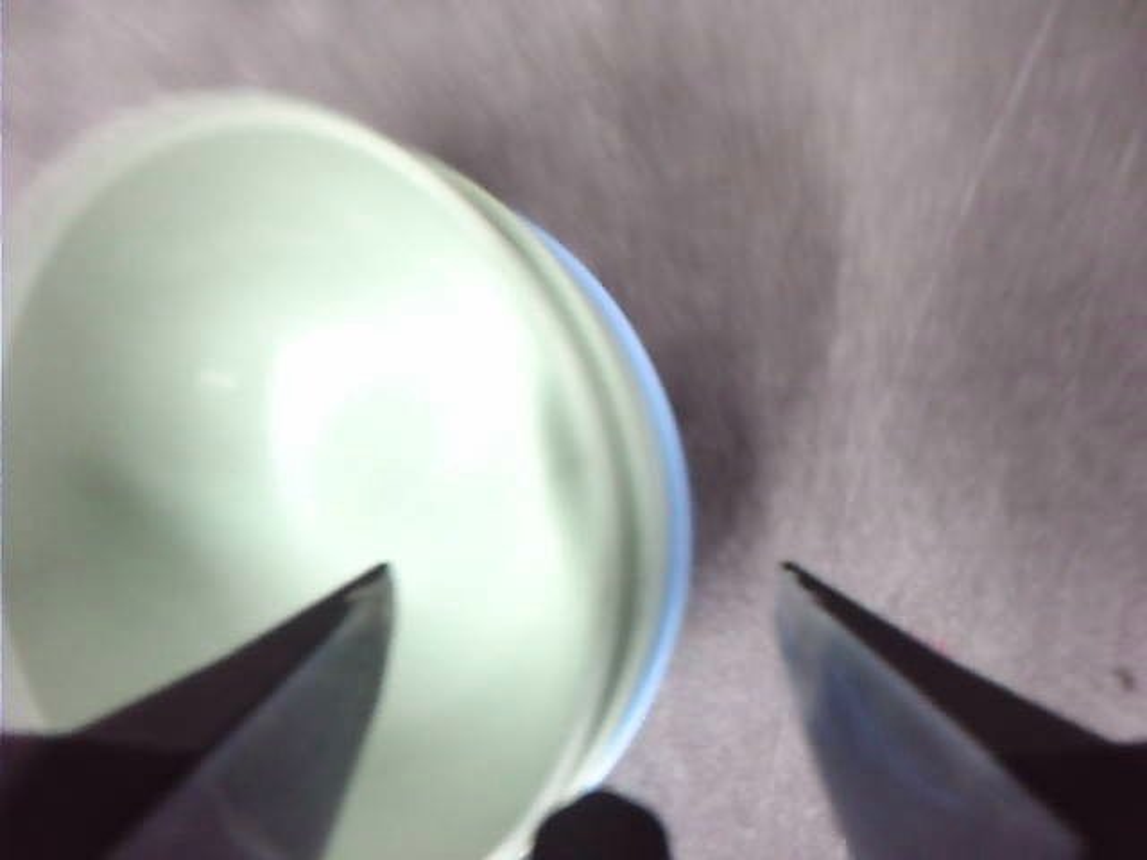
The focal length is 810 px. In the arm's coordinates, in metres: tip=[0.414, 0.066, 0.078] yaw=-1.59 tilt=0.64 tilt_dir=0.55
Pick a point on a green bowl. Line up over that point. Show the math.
Green bowl: at (287, 466)
Where the gripper would land: (594, 582)
Offset right in the image ≈ -0.101 m
Offset up in the image ≈ 0.026 m
Image right, in the arm's axes = (cos(yaw), sin(yaw)) = (cos(-1.59), sin(-1.59)) = (-0.019, -1.000)
Image up, in the arm's axes = (-sin(yaw), cos(yaw)) = (1.000, -0.019)
Move = offset right × image right + offset up × image up = -0.101 × (-0.019, -1.000) + 0.026 × (1.000, -0.019) = (0.028, 0.101) m
Target = tip + move = (0.414, 0.066) + (0.028, 0.101) = (0.442, 0.167) m
Distance to move = √(0.028² + 0.101²) = 0.105 m
Lined up to begin with (within 0.02 m)? 0.105 ≥ 0.02, so no
